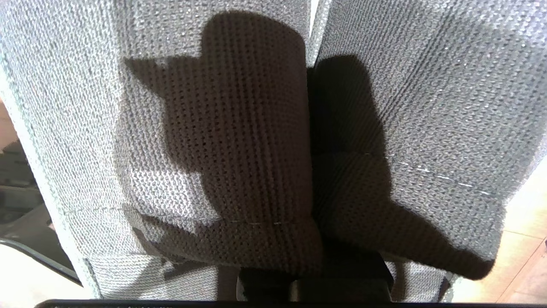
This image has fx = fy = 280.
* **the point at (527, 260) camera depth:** 53 cm
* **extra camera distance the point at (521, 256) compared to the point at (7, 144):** 8 cm
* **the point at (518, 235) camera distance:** 51 cm
